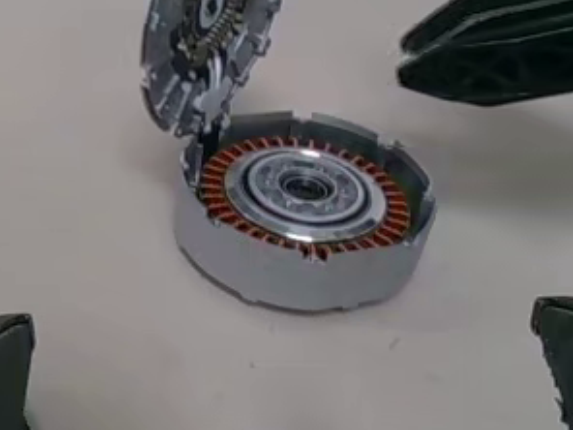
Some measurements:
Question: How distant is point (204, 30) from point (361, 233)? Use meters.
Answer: 0.082 meters.

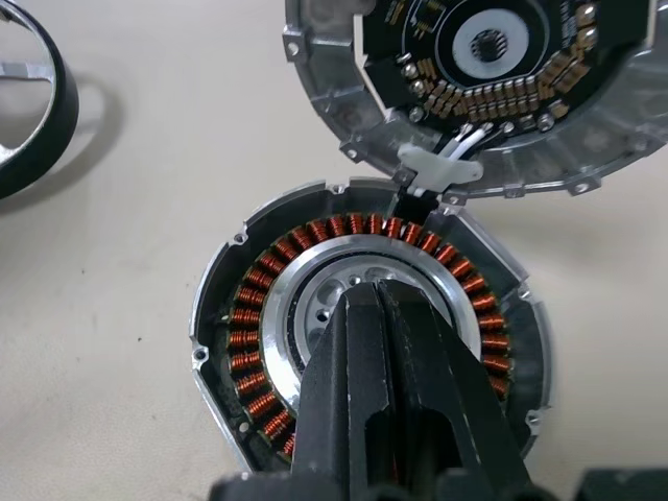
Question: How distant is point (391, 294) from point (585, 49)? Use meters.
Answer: 0.068 meters.

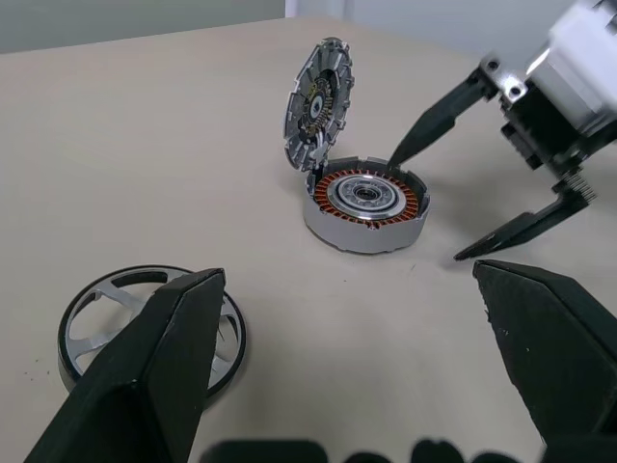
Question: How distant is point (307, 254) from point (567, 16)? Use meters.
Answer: 0.166 meters.

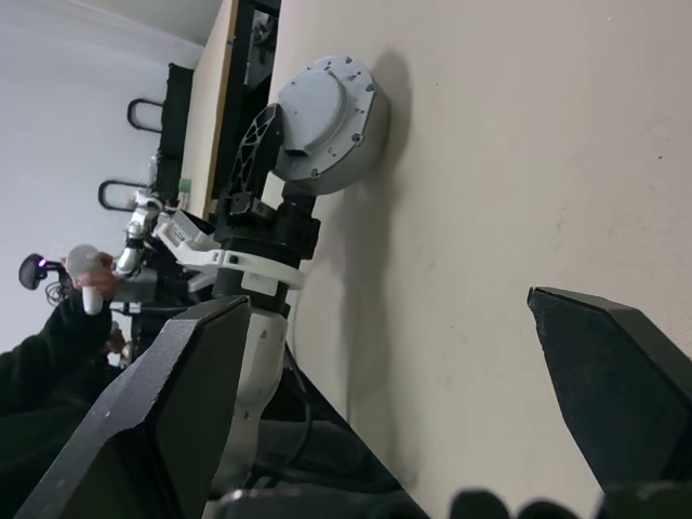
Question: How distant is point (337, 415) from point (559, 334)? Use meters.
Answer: 0.231 meters.

